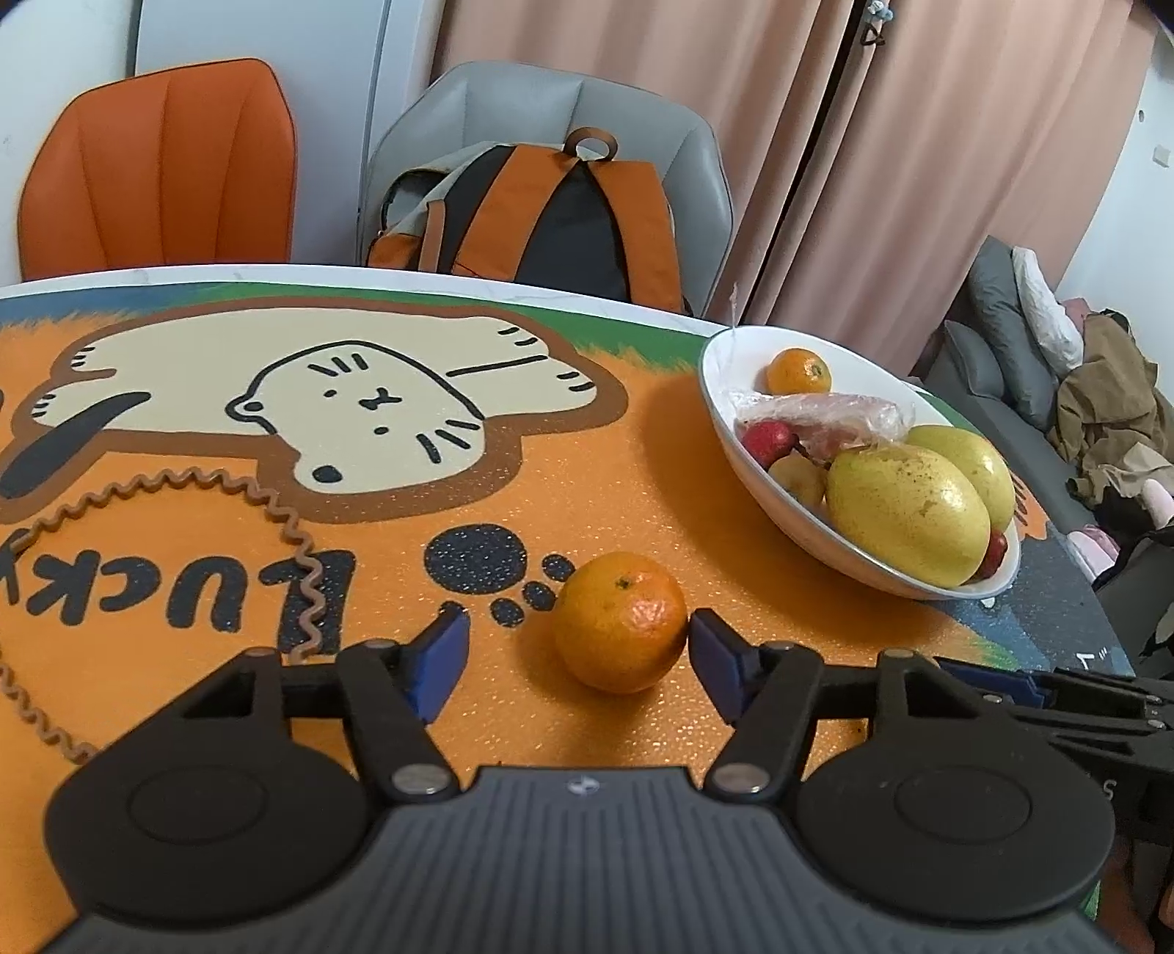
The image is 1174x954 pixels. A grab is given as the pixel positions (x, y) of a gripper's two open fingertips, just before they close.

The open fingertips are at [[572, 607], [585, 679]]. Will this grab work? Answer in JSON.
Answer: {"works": false, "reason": "too_narrow"}

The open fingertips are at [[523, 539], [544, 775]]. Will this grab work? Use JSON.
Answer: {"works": false, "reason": "slips"}

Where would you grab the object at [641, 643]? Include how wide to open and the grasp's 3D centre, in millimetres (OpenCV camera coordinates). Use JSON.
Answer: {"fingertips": [[522, 597], [688, 686]], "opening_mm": 60, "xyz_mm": [7, 49, 168]}

